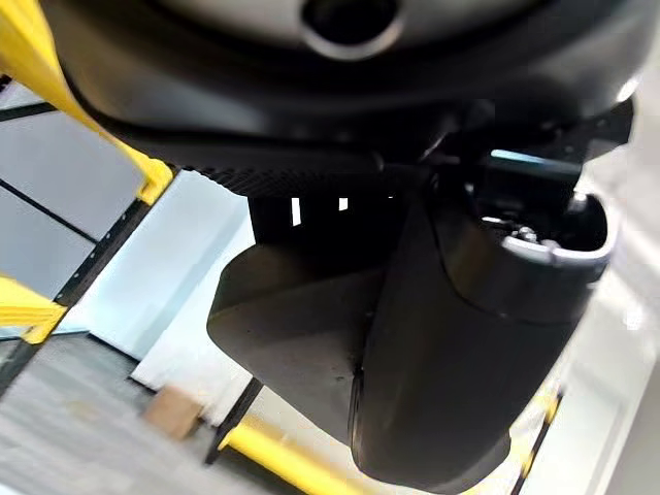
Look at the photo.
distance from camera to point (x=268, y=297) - 8.7 centimetres
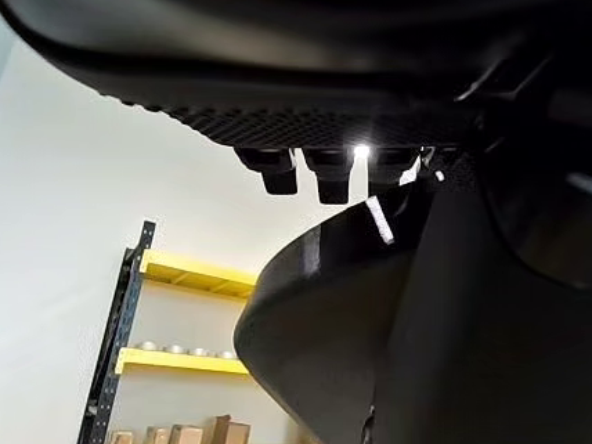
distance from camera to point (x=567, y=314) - 6.5 centimetres
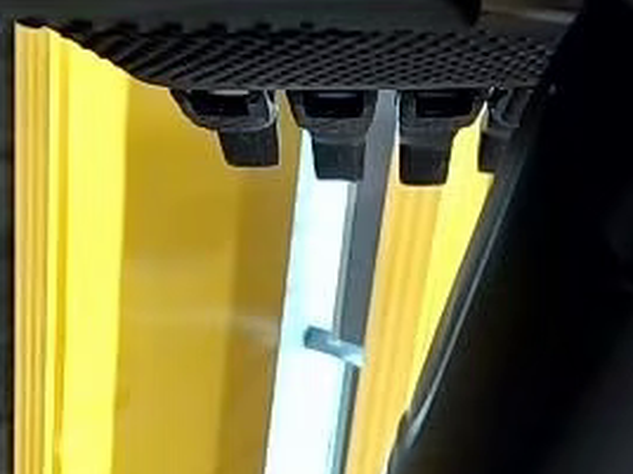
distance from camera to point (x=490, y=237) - 7.2 centimetres
